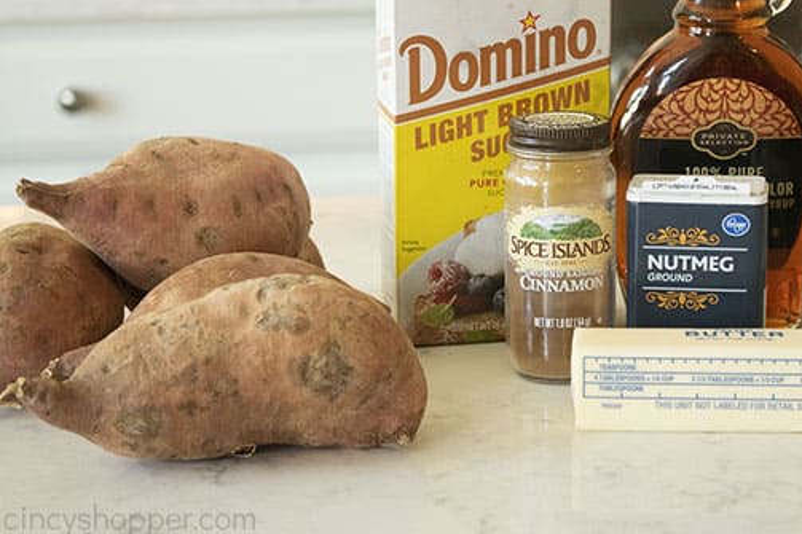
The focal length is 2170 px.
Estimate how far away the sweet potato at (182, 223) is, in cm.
89.8
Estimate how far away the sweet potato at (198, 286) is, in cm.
85.4
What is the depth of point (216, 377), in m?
0.811
